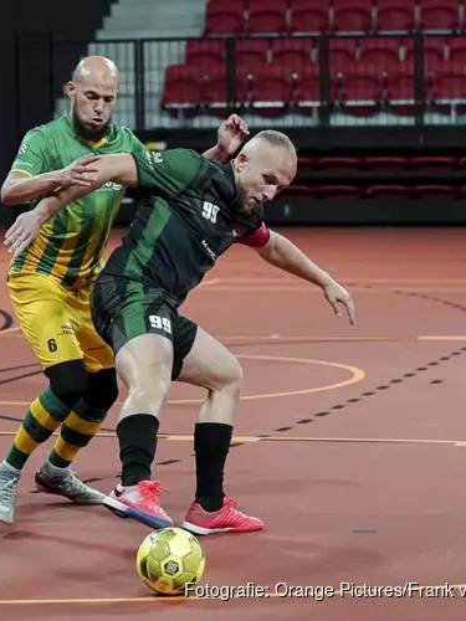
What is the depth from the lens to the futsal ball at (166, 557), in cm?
514.8
